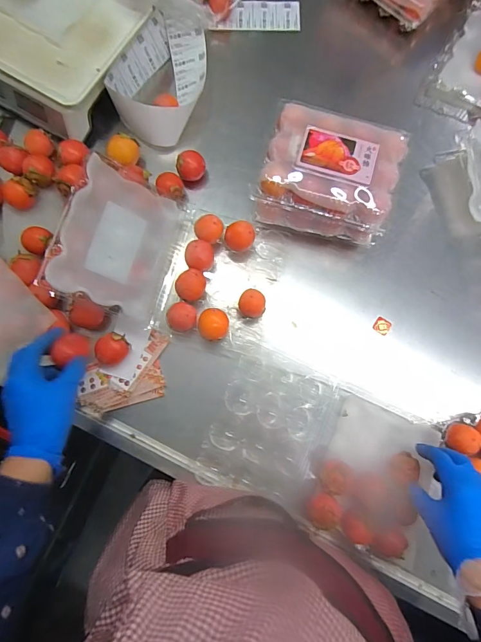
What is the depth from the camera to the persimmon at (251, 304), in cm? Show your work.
Edge pixels: (251, 288), (251, 319)
Real span across the line of sight ≈ 4.5 cm
Span in the image = 319 − 288 = 31 px
Focal length ≈ 370 px
Distance = focal length × real span / span in the image = 370 × 4.5 / 31 = 53.7 cm
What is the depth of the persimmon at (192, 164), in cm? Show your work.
Edge pixels: (191, 149), (191, 183)
Real span across the line of sight ≈ 5.5 cm
Span in the image = 183 − 149 = 34 px
Distance = focal length × real span / span in the image = 370 × 5.5 / 34 = 59.9 cm
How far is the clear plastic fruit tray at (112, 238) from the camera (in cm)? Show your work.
Edge pixels: (107, 163), (60, 293)
Real span across the line of sight ≈ 19.0 cm
Span in the image = √((107 − 60)² + (293 − 163)²) = 138 px
Distance = focal length × real span / span in the image = 370 × 19.0 / 138 = 50.9 cm
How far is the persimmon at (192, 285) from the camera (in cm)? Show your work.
Edge pixels: (190, 268), (190, 303)
Real span across the line of sight ≈ 5.0 cm
Span in the image = 303 − 268 = 35 px
Distance = focal length × real span / span in the image = 370 × 5.0 / 35 = 52.9 cm
